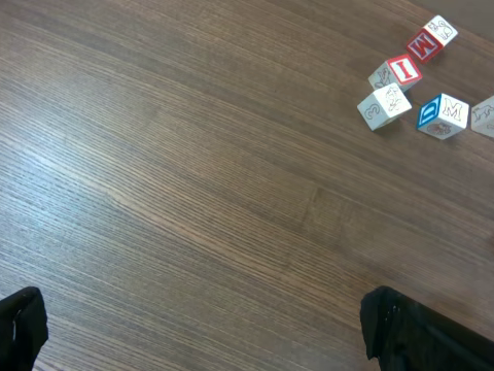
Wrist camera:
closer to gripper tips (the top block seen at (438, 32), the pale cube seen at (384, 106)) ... the pale cube
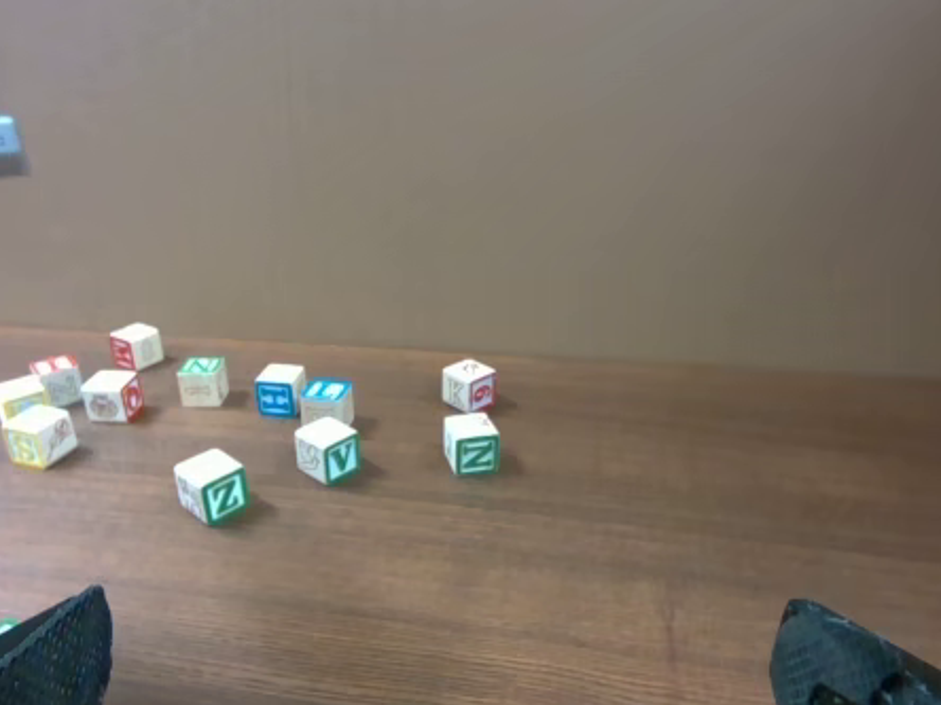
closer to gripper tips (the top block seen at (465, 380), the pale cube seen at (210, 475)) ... the pale cube
